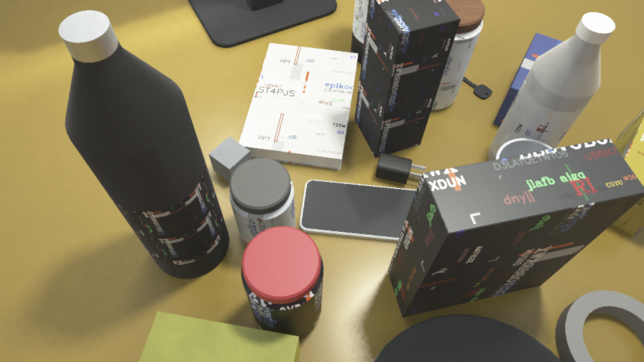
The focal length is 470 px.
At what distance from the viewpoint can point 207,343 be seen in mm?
423

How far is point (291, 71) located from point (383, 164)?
0.663 ft

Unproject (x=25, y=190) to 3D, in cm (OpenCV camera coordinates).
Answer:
(-36.9, 1.2, 58.5)

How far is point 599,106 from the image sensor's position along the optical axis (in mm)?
681

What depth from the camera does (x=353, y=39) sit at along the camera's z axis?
2.309 feet

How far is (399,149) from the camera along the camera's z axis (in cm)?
62.7

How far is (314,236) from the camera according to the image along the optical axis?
0.559 metres

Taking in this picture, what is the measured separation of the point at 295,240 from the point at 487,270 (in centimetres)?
18.0

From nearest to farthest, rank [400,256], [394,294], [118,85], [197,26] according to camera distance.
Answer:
[118,85] < [400,256] < [394,294] < [197,26]

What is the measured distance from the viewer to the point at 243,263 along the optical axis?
39.9 cm

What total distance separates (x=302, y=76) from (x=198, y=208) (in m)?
0.305

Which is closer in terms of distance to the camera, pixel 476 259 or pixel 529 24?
pixel 476 259

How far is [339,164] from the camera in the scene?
1.988 feet

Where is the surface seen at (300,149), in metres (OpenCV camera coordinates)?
(-0.027, -0.040, 0.598)

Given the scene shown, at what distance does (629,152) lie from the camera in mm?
535

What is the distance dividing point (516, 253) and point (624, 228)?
248mm

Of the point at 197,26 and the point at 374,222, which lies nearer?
the point at 374,222
